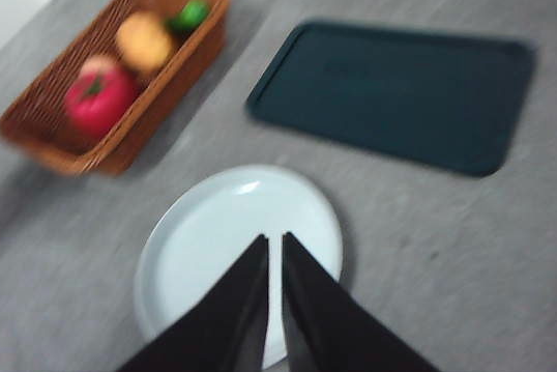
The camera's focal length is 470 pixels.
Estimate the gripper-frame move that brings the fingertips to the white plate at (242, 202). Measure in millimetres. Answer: Go 30 mm left, 150 mm down and 293 mm forward.
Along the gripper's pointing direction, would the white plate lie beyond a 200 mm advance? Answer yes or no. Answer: yes
